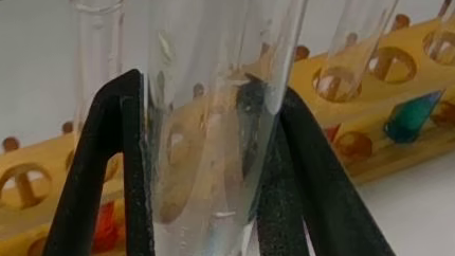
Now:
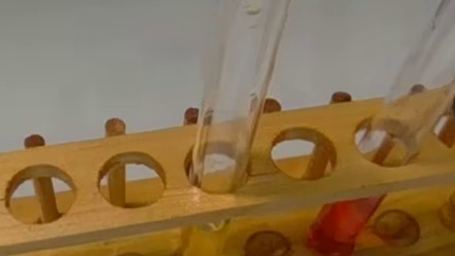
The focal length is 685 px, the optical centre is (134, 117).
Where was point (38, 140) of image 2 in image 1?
out of view
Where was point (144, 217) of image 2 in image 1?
out of view
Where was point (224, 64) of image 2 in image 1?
out of view
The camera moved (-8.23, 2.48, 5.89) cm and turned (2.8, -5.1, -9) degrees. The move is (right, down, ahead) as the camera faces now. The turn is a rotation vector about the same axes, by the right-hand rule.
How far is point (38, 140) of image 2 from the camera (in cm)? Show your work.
In image 1: out of view, so can't triangulate
Estimated depth ≈ 25.1 cm
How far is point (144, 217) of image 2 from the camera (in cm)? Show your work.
In image 1: out of view, so can't triangulate
Estimated depth ≈ 21.7 cm
